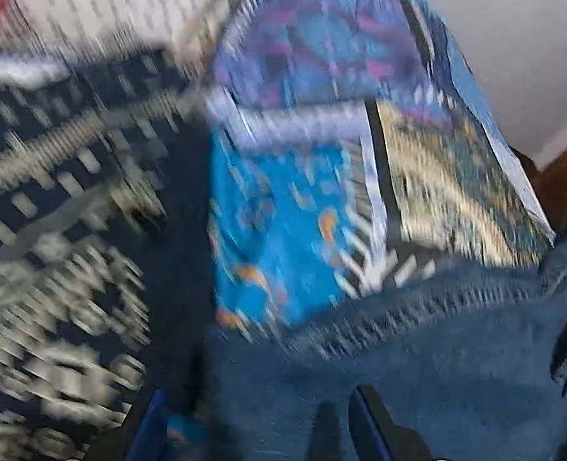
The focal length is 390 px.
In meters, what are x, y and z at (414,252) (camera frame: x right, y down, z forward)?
(0.060, 0.008, 0.170)

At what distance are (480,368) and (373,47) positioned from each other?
302mm

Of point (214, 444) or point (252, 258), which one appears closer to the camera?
point (214, 444)

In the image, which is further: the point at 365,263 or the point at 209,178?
the point at 209,178

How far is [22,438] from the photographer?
0.111 metres

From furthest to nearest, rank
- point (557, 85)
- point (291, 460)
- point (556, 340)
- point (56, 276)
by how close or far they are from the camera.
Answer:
point (557, 85), point (556, 340), point (56, 276), point (291, 460)

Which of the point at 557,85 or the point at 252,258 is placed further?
the point at 557,85

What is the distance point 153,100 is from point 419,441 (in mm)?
238

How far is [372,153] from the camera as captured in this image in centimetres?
21.5

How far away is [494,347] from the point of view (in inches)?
6.33

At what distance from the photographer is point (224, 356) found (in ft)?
0.454

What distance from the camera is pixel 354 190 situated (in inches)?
7.50

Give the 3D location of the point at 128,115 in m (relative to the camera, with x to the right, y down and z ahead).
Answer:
(-0.092, -0.073, 0.215)

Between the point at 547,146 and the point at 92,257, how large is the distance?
244.3 centimetres

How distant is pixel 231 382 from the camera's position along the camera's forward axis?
0.133 m

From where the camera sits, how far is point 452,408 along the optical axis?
146 millimetres

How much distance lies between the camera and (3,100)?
182mm

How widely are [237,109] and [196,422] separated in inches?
7.55

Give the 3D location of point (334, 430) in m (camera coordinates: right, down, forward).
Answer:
(0.019, 0.071, 0.126)

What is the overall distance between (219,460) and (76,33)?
325 millimetres

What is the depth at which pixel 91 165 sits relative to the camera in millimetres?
182

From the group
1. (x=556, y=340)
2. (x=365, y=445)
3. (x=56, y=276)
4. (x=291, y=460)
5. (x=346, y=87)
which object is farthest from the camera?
(x=346, y=87)

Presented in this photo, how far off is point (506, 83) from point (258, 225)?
1868 millimetres
